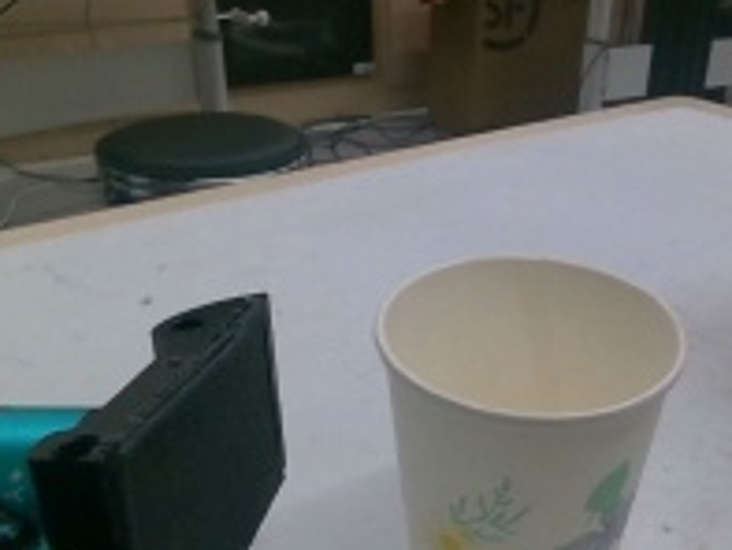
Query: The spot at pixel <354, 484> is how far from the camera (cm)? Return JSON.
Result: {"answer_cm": 25.4}
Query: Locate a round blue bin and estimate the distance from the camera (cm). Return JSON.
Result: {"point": null, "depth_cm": null}
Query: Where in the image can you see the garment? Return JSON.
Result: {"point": null}
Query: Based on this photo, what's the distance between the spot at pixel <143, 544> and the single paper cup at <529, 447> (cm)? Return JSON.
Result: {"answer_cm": 9.4}
